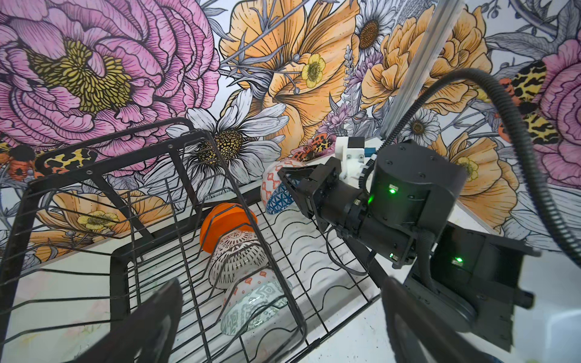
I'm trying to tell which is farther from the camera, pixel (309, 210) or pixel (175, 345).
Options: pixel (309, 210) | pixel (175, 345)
pixel (175, 345)
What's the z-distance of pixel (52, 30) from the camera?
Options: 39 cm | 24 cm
24 cm
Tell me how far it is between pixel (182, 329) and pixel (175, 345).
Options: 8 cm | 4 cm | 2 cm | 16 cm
2 cm
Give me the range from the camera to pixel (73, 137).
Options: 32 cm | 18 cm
32 cm
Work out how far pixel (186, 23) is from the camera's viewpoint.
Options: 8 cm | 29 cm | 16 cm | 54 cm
29 cm
